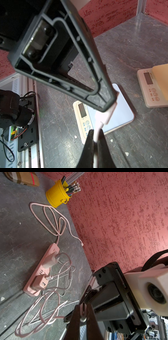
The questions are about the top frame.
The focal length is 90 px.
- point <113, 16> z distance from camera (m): 0.54
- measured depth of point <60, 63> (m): 0.10
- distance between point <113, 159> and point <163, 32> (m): 0.55
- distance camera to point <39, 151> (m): 0.33
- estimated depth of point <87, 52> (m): 0.07
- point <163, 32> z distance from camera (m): 0.41
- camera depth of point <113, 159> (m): 0.26
